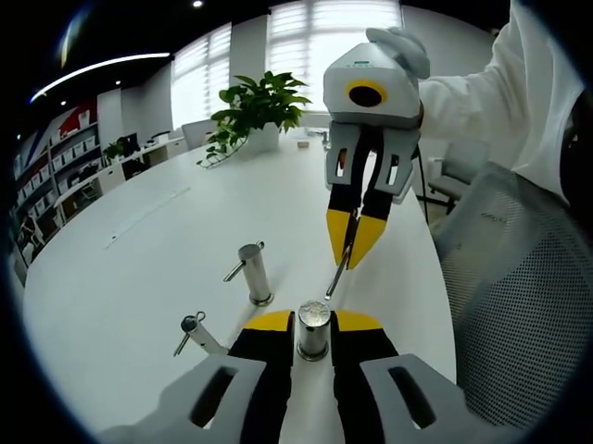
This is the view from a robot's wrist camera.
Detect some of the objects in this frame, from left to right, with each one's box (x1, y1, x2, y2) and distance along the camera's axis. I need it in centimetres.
1. green potted plant: [198, 71, 310, 167], 65.2 cm
2. gray mesh office chair: [428, 140, 489, 215], 149.4 cm

